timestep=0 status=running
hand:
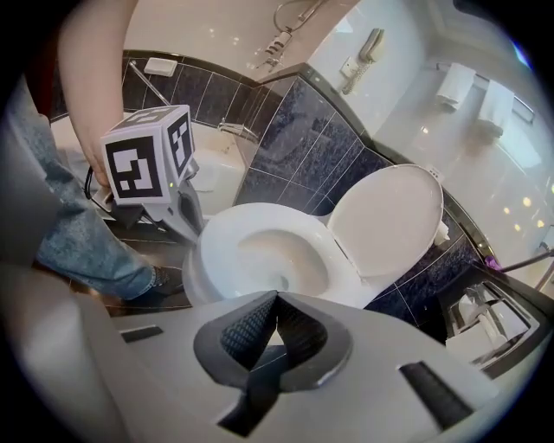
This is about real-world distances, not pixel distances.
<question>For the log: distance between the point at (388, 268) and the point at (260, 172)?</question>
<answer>About 0.635 metres apart.</answer>
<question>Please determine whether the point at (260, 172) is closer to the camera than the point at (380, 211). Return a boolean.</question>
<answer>false</answer>
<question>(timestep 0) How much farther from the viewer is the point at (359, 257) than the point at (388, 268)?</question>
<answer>The point at (359, 257) sits 0.077 metres further back.</answer>
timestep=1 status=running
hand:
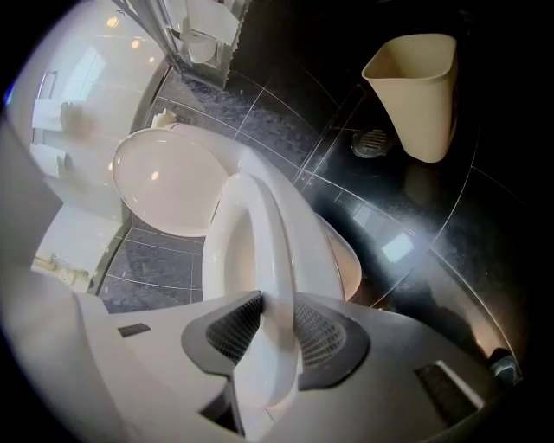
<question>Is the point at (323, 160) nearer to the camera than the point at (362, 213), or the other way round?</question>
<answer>The point at (362, 213), I think.</answer>
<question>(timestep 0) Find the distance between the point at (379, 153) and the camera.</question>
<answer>0.564 metres from the camera.</answer>
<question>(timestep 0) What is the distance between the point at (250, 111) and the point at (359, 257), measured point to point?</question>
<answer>0.978 metres or so.</answer>
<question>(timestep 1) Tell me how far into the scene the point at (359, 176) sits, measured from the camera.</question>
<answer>0.449 metres.</answer>
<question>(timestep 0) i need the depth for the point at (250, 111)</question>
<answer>Around 0.645 metres.</answer>
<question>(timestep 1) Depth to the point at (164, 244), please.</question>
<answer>0.606 metres or so.</answer>
